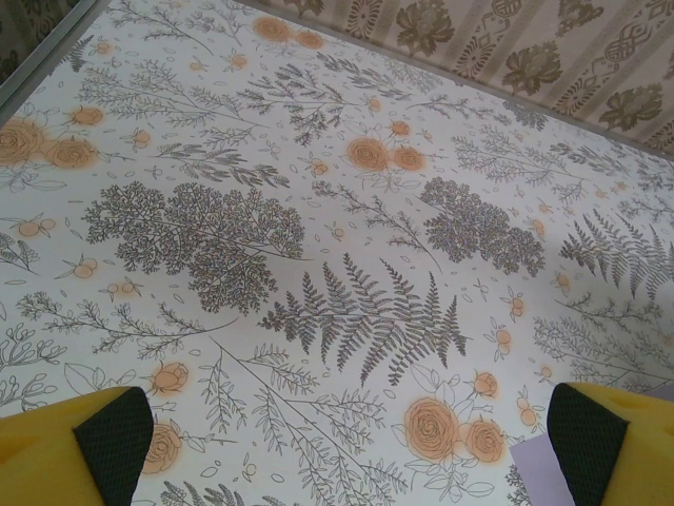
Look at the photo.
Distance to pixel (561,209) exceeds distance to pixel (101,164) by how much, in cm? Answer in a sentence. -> The camera's distance to pixel (561,209) is greater than its distance to pixel (101,164) by 11.0 centimeters.
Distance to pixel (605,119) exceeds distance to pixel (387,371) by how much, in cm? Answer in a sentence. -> The camera's distance to pixel (605,119) is greater than its distance to pixel (387,371) by 23.5 centimeters.
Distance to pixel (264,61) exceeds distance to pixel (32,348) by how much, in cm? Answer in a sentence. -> The camera's distance to pixel (264,61) is greater than its distance to pixel (32,348) by 16.5 centimeters.
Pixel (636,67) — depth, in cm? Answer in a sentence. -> The distance between the lens and pixel (636,67) is 46.5 centimeters.
